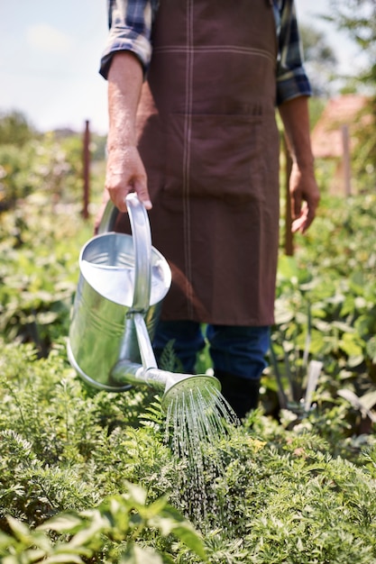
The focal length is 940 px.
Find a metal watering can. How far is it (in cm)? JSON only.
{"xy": [123, 311], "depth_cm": 198.9}
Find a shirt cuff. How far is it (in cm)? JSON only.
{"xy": [125, 46], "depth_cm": 215.9}
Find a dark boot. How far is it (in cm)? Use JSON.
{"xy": [239, 392], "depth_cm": 242.0}
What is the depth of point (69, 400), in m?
2.038
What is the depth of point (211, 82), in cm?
227.7
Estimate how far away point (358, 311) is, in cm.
287.2
